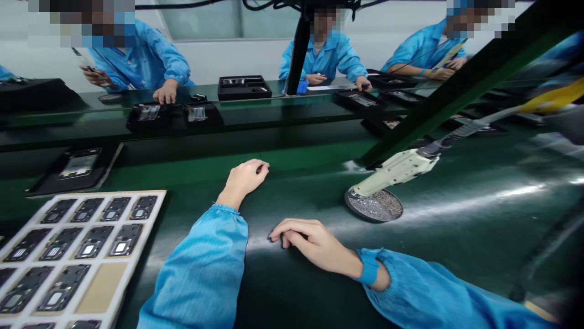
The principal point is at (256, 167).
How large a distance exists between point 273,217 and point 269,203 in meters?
0.04

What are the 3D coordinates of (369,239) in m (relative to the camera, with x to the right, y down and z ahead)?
(0.228, 0.193, 0.296)

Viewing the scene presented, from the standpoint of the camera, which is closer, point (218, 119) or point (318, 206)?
point (318, 206)

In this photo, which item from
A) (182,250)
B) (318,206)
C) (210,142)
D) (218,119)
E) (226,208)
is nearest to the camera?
(182,250)

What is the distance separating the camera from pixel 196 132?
0.59 metres

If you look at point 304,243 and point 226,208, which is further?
point 226,208

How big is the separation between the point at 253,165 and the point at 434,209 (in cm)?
45.1

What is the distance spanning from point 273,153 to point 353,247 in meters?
0.36

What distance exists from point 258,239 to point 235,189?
141 mm

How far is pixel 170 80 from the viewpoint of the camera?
74.1 cm

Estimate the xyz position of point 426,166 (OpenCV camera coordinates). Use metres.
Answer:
(0.214, 0.000, 0.185)

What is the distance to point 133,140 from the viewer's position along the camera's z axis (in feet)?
1.80

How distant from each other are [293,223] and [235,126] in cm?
54.0

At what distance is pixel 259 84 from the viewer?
0.92 m

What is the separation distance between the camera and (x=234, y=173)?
1.205 ft

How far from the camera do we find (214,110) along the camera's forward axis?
0.69 metres

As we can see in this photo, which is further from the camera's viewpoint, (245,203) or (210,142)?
(210,142)

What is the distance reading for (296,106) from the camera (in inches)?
32.51

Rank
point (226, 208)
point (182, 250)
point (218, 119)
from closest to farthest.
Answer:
point (182, 250) < point (226, 208) < point (218, 119)

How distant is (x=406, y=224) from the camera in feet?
1.06

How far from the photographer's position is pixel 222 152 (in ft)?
1.65

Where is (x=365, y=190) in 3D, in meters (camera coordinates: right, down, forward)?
(0.207, 0.058, 0.278)

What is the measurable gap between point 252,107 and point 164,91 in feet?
1.45
